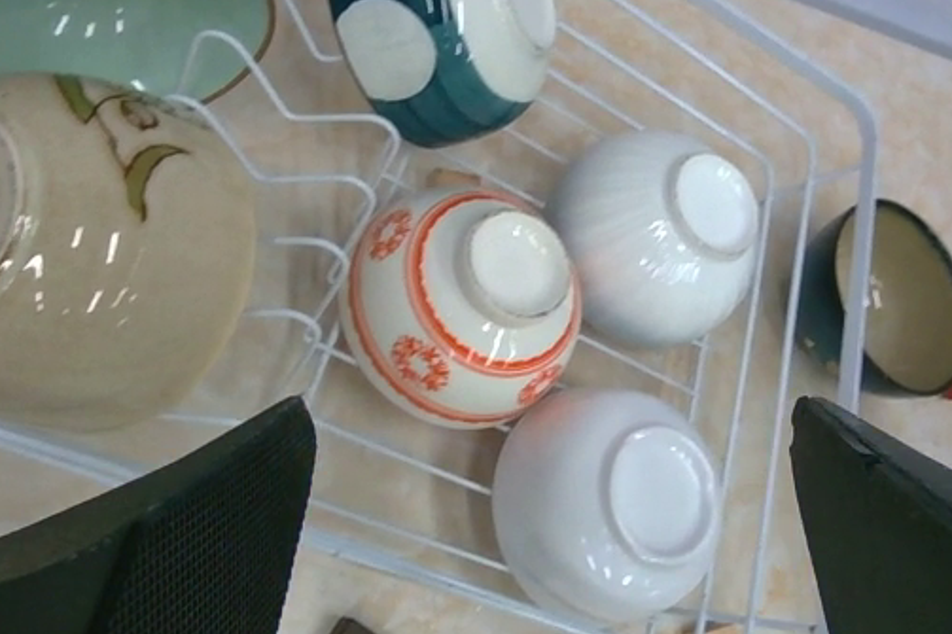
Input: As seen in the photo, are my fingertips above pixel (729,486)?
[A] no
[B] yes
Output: B
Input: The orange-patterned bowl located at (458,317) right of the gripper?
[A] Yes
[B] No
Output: B
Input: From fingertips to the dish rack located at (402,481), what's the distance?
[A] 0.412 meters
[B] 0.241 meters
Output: B
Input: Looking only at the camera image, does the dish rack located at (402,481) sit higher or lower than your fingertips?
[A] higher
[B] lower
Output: B
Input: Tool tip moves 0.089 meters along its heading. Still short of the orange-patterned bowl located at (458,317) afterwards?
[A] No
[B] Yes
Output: B
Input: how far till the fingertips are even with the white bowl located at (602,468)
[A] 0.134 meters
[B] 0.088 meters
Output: B
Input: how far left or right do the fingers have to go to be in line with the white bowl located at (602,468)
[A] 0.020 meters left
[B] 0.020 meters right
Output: B
